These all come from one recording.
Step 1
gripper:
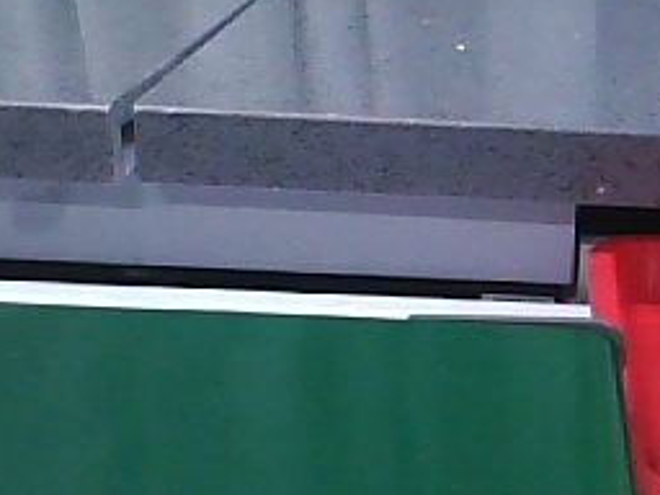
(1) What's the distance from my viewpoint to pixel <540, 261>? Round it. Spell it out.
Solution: sixty-four centimetres
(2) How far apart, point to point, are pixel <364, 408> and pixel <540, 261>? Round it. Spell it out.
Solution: twenty-six centimetres
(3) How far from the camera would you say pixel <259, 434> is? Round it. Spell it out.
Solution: thirty-nine centimetres
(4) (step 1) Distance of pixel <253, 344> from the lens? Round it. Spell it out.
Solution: forty-five centimetres
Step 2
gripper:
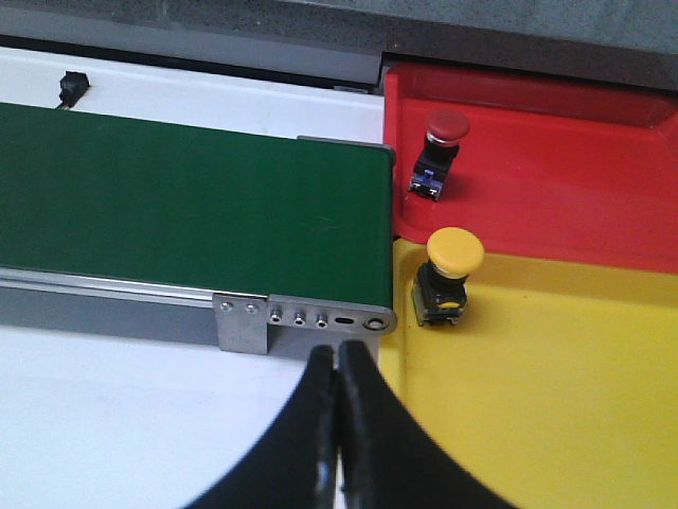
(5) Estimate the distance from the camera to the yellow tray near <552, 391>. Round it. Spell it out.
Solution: thirty-seven centimetres
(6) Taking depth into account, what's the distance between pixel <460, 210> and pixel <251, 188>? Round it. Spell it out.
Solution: twenty centimetres
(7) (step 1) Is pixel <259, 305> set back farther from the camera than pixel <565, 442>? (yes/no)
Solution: yes
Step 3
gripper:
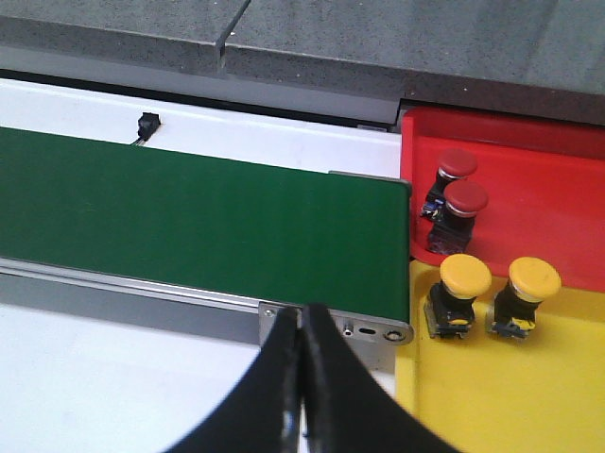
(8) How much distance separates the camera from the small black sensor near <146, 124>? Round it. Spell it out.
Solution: fifty-eight centimetres
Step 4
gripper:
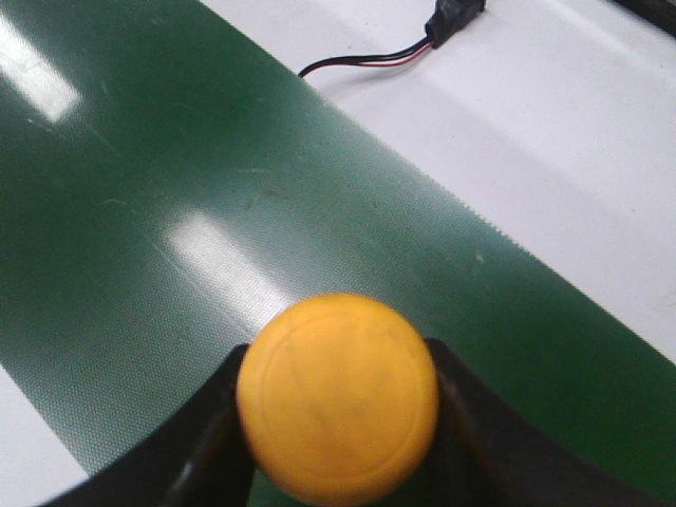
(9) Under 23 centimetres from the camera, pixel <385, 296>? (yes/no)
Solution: yes
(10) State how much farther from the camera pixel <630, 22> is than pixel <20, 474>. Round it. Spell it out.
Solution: six centimetres
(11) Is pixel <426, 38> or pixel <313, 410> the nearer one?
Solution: pixel <313, 410>
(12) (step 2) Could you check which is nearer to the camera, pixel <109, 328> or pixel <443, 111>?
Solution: pixel <109, 328>
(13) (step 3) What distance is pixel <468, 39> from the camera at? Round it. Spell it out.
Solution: fifty-nine centimetres
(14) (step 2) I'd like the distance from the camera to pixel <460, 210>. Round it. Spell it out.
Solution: forty-eight centimetres
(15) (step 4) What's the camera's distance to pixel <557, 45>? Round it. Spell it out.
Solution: twenty-nine centimetres
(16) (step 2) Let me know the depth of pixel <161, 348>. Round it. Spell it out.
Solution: thirty-six centimetres
